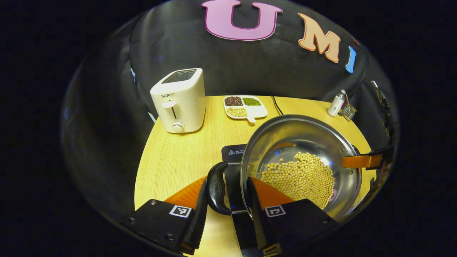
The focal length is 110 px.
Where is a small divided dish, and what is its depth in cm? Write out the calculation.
Position in the image: (256, 111)
Edge pixels: (224, 109), (266, 109)
Span in pixels = 266 - 224 = 42 px
Physical span ≈ 15.6 cm
Distance = focal length × physical span / span in pixels = 110 × 15.6 / 42 = 40.9 cm
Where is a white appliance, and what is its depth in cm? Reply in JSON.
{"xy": [178, 91], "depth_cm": 21.2}
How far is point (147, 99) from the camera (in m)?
0.429
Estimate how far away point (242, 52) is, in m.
0.327
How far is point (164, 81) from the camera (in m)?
0.248
